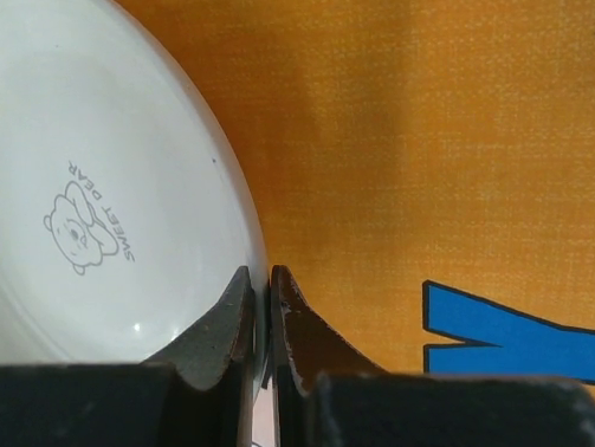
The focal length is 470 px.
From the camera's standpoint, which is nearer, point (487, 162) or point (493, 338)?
point (487, 162)

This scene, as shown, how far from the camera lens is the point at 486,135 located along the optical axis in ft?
0.46

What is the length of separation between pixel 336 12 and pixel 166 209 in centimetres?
8.9

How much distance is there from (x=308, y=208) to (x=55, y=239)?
115 mm

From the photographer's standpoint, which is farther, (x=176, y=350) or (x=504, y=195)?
(x=504, y=195)

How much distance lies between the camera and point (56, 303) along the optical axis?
8.54 inches

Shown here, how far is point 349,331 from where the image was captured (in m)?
0.20

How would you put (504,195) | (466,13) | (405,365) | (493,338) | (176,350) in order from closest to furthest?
(176,350)
(466,13)
(504,195)
(493,338)
(405,365)

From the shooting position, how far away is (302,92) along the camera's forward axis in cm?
14.8

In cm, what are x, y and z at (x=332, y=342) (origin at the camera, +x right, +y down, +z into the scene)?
(0.7, 2.2, 8.8)

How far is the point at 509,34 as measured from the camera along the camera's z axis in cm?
12.4

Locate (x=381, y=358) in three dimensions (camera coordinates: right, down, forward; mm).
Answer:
(36, 58, 200)

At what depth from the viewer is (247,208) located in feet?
0.48

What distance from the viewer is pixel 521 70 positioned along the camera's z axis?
0.13 metres

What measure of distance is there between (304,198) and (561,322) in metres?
0.10

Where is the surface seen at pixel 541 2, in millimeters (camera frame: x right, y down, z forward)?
(62, -56, 119)

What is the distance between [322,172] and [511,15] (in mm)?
72

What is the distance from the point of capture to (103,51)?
0.474ft

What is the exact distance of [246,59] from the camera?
14.7 centimetres

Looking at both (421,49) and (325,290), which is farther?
(325,290)

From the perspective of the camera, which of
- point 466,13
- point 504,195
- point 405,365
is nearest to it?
point 466,13

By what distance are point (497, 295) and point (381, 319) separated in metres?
0.04

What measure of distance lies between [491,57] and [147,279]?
0.15m
